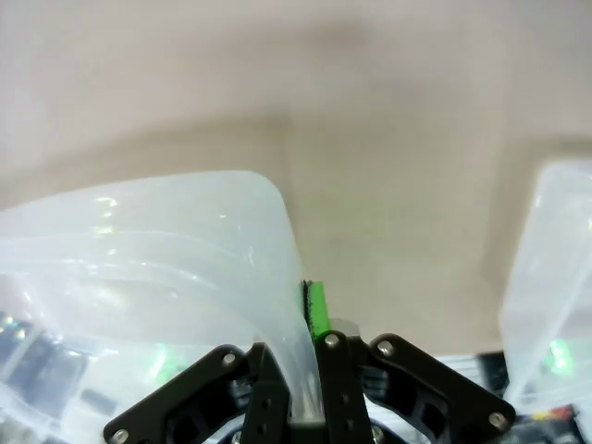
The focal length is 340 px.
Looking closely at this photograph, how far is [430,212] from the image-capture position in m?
0.286

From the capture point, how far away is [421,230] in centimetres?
29.8

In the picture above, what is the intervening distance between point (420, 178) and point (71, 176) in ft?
1.160

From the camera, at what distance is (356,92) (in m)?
0.236

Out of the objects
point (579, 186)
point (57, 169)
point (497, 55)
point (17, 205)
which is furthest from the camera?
point (17, 205)

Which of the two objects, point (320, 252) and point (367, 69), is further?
point (320, 252)

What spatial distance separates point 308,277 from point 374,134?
0.161m

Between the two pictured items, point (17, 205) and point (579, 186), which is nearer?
point (579, 186)

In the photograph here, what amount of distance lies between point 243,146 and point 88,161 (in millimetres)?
173

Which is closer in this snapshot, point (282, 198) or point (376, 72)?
point (376, 72)

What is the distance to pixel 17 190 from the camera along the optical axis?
1.099 feet

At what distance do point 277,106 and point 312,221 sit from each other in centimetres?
10.8

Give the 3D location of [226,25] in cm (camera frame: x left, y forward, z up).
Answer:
(5.2, 21.7, 15.2)

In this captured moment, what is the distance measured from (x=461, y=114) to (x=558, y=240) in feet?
0.601

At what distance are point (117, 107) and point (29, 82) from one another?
13.1 centimetres

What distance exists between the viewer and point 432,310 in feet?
1.166

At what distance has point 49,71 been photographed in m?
0.244

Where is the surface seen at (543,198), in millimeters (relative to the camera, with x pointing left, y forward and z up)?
(-234, 258, 29)

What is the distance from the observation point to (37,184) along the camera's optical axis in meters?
0.324

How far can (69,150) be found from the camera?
0.961 feet

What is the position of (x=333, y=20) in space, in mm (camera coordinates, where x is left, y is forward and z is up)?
(-27, 207, 148)

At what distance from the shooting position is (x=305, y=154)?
271 mm

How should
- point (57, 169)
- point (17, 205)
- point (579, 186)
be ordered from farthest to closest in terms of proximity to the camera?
point (17, 205), point (57, 169), point (579, 186)
